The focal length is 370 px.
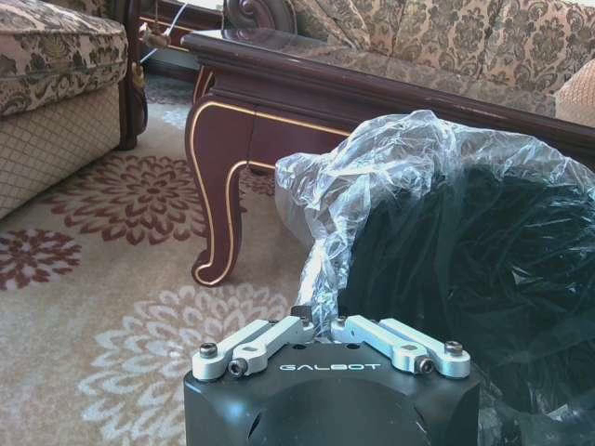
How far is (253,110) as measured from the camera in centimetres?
60.8

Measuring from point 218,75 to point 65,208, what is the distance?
2.011ft

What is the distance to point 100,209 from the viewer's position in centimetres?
96.1

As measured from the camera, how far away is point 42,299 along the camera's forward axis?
2.202 ft

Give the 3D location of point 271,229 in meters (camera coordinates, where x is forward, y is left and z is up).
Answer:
(1.050, 0.075, -0.006)

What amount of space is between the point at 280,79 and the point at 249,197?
2.151 ft

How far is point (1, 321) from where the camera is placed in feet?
2.019

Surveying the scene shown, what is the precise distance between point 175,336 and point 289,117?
44.1cm

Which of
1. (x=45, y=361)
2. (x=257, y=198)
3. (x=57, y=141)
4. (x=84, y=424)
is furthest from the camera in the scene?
(x=257, y=198)

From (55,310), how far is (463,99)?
0.783 meters

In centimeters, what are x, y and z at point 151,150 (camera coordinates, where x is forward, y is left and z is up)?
(134.3, 54.3, 28.4)

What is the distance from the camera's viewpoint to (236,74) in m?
0.573

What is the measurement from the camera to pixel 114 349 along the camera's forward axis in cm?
61.5

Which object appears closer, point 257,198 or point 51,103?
point 51,103

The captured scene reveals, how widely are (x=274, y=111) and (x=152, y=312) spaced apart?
0.442 metres

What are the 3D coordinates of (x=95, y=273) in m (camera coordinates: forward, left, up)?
(0.756, 0.422, -0.096)

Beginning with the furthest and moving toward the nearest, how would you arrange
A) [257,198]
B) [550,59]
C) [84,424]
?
[550,59], [257,198], [84,424]

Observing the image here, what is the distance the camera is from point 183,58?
230.0cm

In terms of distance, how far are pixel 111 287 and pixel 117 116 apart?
67.3 cm

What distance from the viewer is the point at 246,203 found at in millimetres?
1162

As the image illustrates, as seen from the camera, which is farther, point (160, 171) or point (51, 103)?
point (160, 171)

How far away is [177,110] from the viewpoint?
72.50 inches

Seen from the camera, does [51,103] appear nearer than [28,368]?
No
